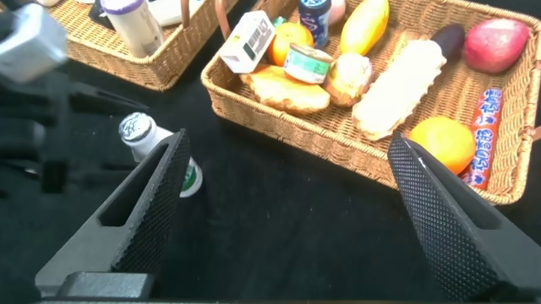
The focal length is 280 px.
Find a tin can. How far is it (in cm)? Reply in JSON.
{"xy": [314, 16], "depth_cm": 41.5}
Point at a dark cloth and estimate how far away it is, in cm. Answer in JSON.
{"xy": [293, 229], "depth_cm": 34.7}
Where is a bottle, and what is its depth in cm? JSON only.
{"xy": [141, 134], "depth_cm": 26.0}
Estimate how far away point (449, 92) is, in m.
0.419
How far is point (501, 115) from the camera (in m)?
0.367
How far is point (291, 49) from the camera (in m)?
0.374
